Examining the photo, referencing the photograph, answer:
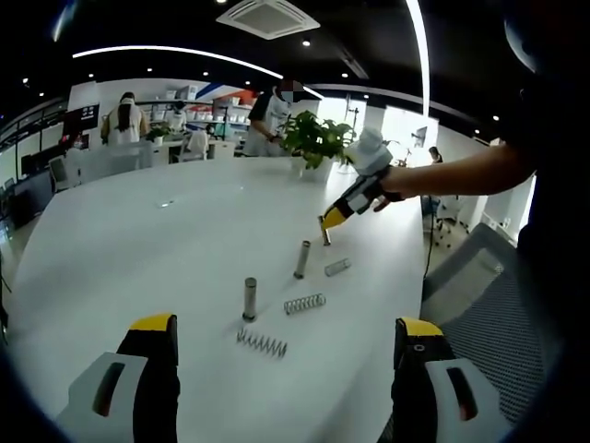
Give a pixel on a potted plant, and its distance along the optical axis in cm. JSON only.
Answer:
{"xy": [313, 140], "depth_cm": 77.9}

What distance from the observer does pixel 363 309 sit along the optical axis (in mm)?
234

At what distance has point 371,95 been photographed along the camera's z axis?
3753 mm

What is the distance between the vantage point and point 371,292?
267 mm

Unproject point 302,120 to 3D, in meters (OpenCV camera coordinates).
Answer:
(0.058, -0.493, 0.787)

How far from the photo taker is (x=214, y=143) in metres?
2.61

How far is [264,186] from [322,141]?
334mm

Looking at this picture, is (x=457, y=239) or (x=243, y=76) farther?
(x=243, y=76)

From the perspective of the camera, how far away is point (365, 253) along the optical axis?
368 mm

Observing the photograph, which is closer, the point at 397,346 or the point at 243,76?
the point at 397,346

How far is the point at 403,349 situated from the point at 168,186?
0.72m

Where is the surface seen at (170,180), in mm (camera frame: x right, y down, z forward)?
(-467, -189, 640)

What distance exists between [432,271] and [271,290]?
31.9cm

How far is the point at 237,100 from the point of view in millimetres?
4191

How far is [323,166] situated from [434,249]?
2.49 m

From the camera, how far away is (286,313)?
217mm

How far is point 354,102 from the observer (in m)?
4.10

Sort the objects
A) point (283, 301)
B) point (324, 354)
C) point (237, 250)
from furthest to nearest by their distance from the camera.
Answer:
point (237, 250), point (283, 301), point (324, 354)
